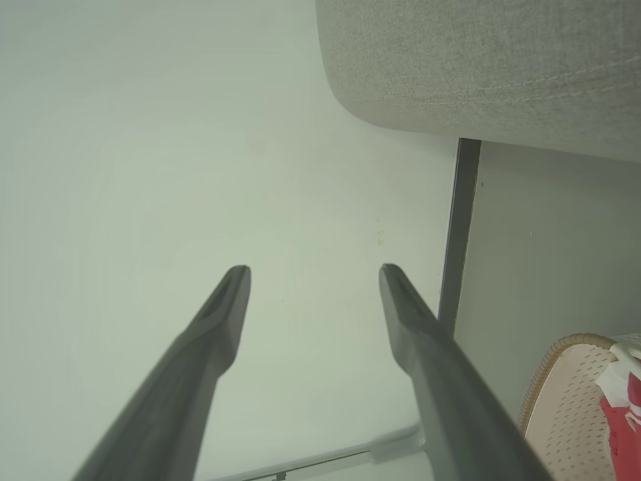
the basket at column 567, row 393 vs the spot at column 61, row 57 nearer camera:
The basket at column 567, row 393.
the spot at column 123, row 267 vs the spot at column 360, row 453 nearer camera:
The spot at column 123, row 267.
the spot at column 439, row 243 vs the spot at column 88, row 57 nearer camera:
The spot at column 88, row 57.
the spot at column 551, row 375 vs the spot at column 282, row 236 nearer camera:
The spot at column 551, row 375.
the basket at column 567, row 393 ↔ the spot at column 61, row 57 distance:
0.788 m.
